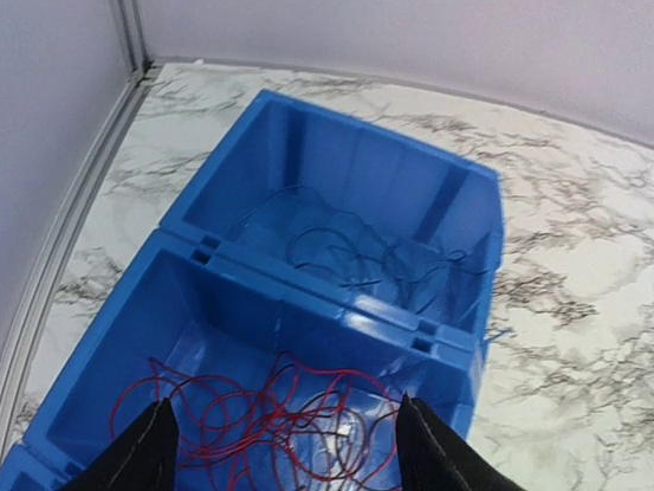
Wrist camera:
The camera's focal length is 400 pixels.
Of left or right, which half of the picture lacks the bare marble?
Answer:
left
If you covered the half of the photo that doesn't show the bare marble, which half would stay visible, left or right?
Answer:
right
